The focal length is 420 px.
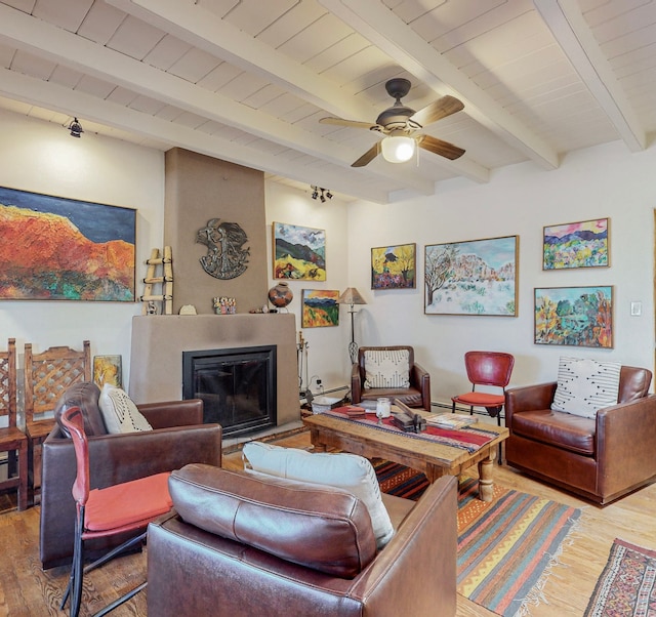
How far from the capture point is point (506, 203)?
4.36 m

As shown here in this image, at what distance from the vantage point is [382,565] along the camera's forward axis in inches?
42.1

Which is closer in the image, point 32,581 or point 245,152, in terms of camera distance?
point 32,581

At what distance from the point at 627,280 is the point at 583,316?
45 centimetres

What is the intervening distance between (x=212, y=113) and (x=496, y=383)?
344 centimetres

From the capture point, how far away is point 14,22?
78.9 inches

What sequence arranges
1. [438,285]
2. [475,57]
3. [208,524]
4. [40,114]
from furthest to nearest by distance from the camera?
[438,285] > [40,114] > [475,57] > [208,524]

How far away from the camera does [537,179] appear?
4.14 meters

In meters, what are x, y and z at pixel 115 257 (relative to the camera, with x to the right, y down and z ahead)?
(-1.86, -0.44, 3.68)

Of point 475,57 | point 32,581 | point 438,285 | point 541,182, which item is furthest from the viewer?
point 438,285

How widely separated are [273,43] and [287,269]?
9.88 ft

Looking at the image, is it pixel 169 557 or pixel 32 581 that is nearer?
pixel 169 557

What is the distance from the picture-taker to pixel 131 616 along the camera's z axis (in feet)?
5.89

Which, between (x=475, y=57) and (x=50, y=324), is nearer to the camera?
(x=475, y=57)

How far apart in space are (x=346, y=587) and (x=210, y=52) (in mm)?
2364

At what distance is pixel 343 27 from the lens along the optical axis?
2.14 metres

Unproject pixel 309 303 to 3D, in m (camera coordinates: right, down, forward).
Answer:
(-0.24, -0.06, 5.39)

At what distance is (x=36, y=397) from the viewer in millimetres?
3150

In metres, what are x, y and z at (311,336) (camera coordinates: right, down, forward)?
(-0.22, 0.36, 5.43)

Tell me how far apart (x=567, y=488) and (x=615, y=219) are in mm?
2309

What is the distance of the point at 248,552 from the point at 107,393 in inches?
60.6

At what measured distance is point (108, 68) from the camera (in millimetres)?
2299

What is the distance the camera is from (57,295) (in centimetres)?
335
